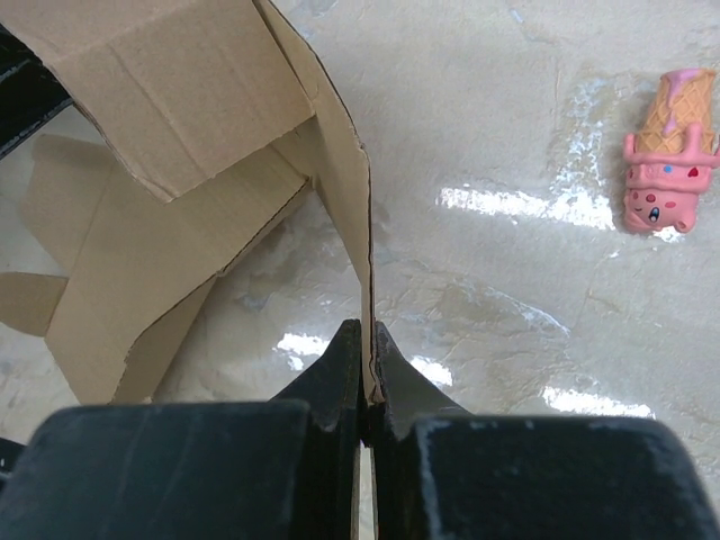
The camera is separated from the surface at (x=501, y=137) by 24.4 centimeters.
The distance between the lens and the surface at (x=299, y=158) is 19.9 centimeters.
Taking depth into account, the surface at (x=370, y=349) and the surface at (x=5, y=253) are 35.3 centimeters apart.
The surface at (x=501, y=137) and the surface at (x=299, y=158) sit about 11.6 centimeters from each other.
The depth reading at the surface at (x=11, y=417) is 33.5 centimeters.
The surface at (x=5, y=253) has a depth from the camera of 33.1 centimeters.
